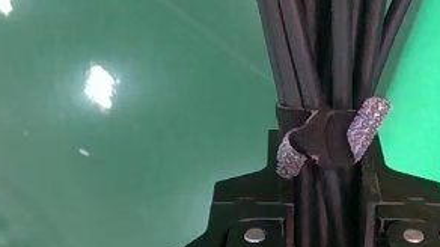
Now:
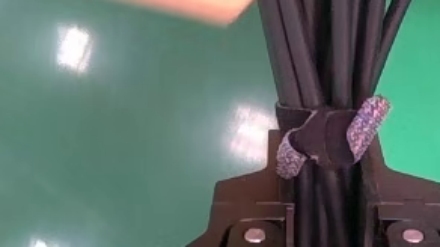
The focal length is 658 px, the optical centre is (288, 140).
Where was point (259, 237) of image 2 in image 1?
on the gripper
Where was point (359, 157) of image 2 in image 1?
on the gripper
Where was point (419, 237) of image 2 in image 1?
on the gripper
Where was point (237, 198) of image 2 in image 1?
on the gripper
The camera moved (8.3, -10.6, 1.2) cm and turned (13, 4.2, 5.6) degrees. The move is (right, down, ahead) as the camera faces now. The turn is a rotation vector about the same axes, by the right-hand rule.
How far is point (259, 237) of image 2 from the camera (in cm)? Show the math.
Same point in image 1: it moves with the camera, so can't triangulate
Depth by eye ≈ 12.2 cm
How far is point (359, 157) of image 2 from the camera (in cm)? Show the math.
Same point in image 1: it moves with the camera, so can't triangulate
Depth by eye ≈ 14.2 cm
